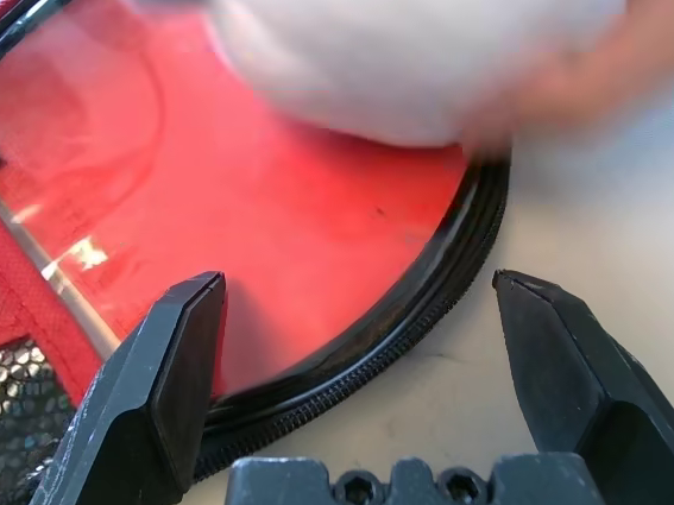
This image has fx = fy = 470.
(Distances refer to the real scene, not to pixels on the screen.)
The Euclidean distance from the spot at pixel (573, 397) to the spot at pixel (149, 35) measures 0.17 metres.
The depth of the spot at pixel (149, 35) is 0.16 metres.
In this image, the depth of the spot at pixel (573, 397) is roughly 0.08 metres.
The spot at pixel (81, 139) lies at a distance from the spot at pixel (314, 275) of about 0.09 metres.
